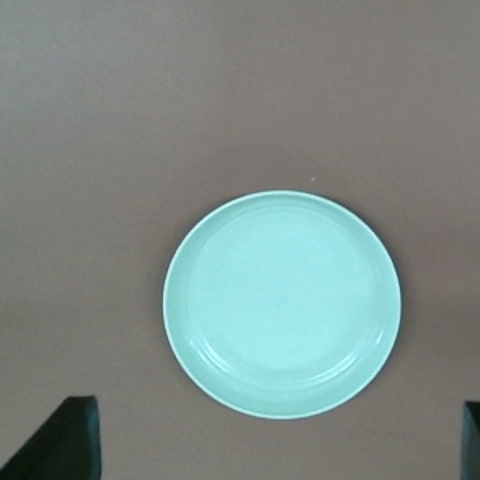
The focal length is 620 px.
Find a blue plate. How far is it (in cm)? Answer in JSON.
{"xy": [282, 298], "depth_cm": 53.7}
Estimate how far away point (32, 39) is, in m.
0.508
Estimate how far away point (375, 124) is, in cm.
52.2
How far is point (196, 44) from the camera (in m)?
0.511
